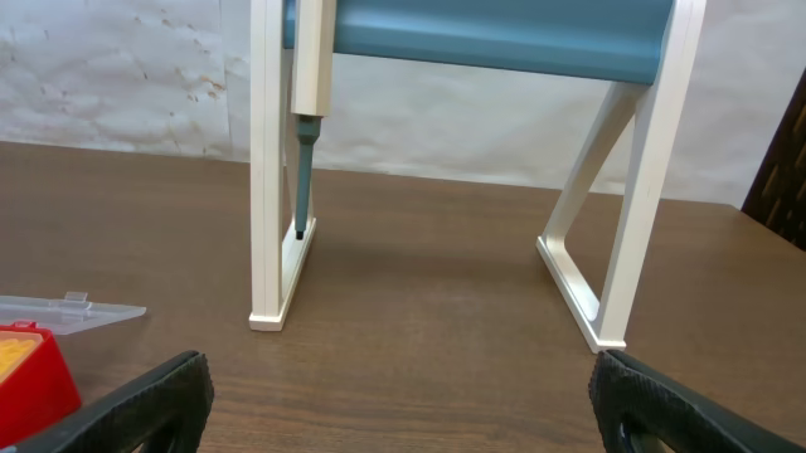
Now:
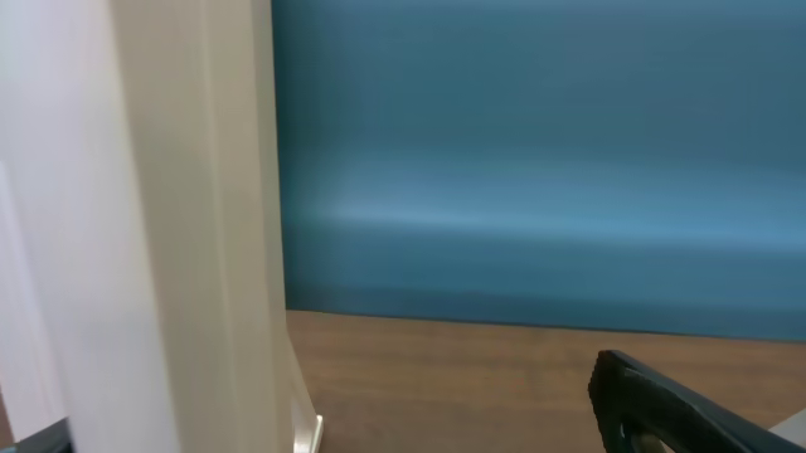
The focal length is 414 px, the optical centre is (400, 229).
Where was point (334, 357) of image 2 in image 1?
[323, 202]
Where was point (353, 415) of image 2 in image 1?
[336, 223]
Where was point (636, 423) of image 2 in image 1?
on the gripper
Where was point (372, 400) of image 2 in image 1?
[348, 219]
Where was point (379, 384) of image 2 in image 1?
[353, 213]
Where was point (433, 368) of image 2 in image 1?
[387, 209]
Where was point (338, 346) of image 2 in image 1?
[326, 197]
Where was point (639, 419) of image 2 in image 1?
on the gripper
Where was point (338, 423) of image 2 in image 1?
[327, 226]
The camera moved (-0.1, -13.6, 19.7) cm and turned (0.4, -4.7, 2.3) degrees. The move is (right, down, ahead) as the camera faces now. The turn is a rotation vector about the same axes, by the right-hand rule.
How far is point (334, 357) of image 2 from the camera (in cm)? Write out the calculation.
Same point in image 1: (323, 202)
Lens distortion: small
Corrected for the turn = (323, 202) rotated by (-0.4, 4.7, -2.3) degrees = (357, 208)
Parallax in y = 208 − 357 = -149 px
Pixels from centre = 208 − 229 = -21 px
Depth = (focal length × move down − pixels from centre × move ahead) ÷ parallax = (414 × (-13.6) − (-21) × 19.7) ÷ (-149) = (-5630.4 − (-413.7)) ÷ (-149) = -5216.7 ÷ (-149) = 35.0 cm
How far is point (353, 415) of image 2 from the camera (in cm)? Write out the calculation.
Same point in image 1: (336, 223)
Lens distortion: small
Corrected for the turn = (336, 223) rotated by (-0.4, 4.7, -2.3) degrees = (370, 228)
Parallax in y = 228 − 415 = -187 px
Pixels from centre = 228 − 229 = -1 px
Depth = (focal length × move down − pixels from centre × move ahead) ÷ parallax = (414 × (-13.6) − (-1) × 19.7) ÷ (-187) = (-5630.4 − (-19.7)) ÷ (-187) = -5610.7 ÷ (-187) = 30.0 cm
